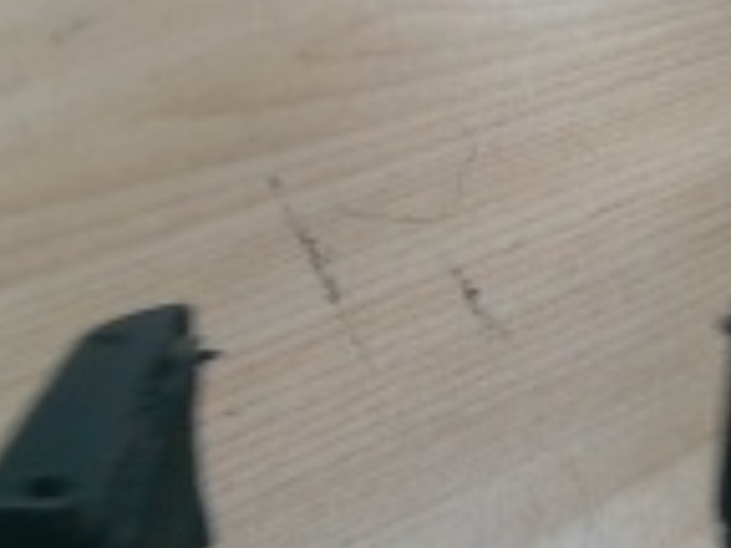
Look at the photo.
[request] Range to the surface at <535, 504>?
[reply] 16.5 cm
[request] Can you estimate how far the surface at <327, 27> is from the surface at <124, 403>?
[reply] 15.0 cm
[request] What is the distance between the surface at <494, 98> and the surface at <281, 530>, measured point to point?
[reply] 9.3 cm
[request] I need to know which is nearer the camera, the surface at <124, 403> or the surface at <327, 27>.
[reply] the surface at <124, 403>
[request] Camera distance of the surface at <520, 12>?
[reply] 22.3 cm
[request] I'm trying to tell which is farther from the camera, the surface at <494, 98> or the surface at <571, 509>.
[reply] the surface at <494, 98>
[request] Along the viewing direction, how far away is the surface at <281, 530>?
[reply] 16.4 cm
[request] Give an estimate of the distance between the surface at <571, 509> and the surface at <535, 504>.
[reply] 0.5 cm
